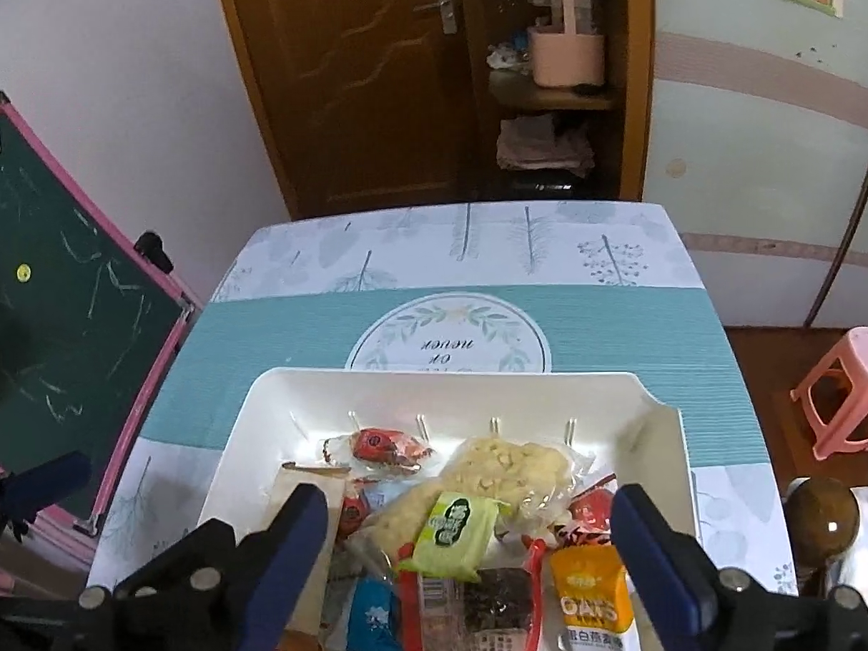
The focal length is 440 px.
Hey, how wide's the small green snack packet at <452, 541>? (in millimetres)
41

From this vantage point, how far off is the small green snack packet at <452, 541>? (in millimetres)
244

